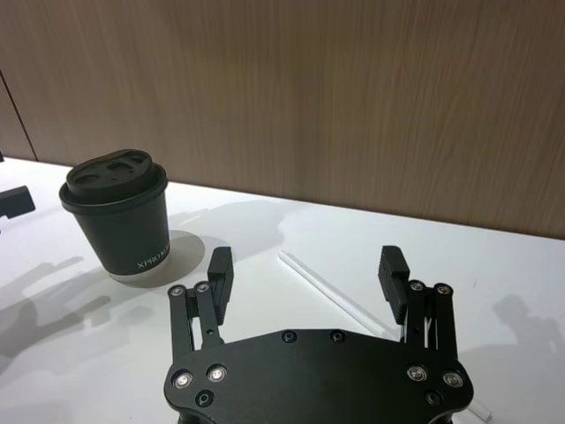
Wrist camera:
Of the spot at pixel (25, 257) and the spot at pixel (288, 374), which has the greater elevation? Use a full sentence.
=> The one that's higher is the spot at pixel (288, 374).
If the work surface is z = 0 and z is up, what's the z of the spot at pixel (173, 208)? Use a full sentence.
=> Relative to the work surface, the height of the spot at pixel (173, 208) is 0.0 cm.
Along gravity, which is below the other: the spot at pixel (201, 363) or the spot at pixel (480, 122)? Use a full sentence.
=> The one that's lower is the spot at pixel (480, 122).
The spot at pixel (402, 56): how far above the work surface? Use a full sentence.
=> The spot at pixel (402, 56) is 18.4 cm above the work surface.
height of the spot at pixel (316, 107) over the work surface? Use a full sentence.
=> The spot at pixel (316, 107) is 12.7 cm above the work surface.
